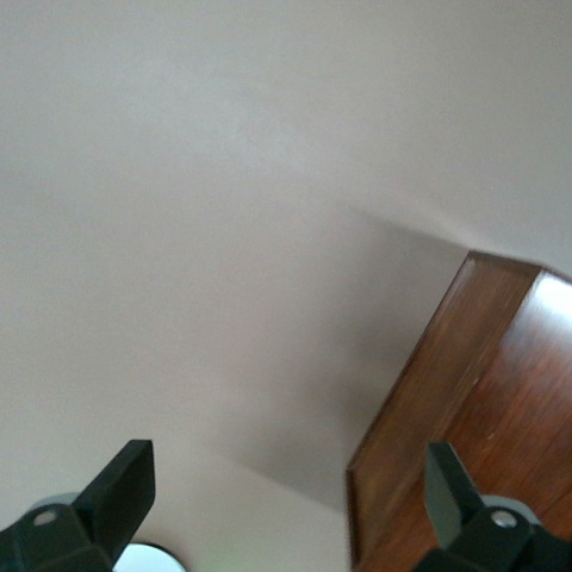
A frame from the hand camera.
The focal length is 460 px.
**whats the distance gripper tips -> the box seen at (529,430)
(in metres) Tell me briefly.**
That's about 0.316 meters.

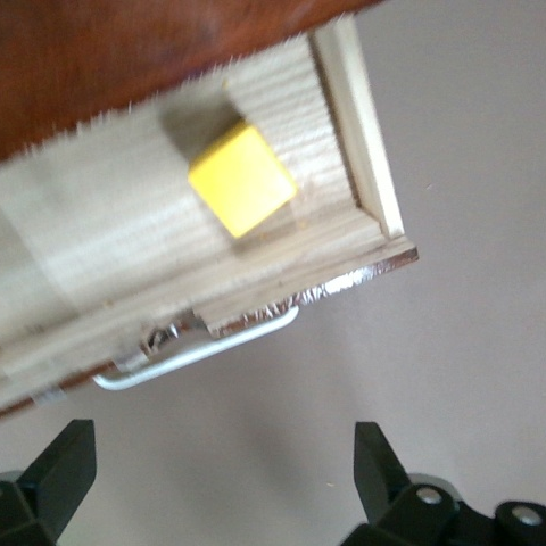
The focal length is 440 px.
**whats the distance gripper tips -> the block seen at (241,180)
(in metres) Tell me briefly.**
That's about 0.153 meters.

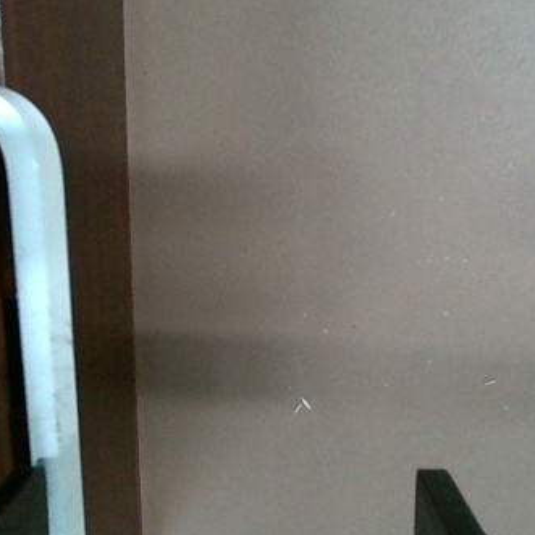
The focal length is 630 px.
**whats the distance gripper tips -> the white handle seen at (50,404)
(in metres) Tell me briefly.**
That's about 0.054 meters.

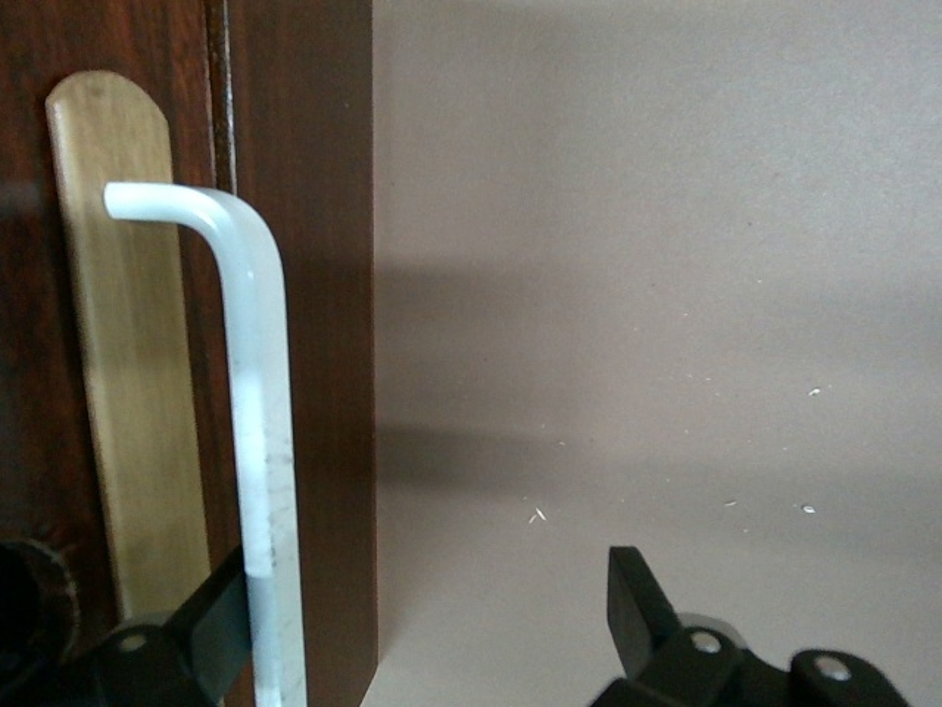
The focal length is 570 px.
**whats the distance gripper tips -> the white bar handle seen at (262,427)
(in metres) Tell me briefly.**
That's about 0.074 meters.

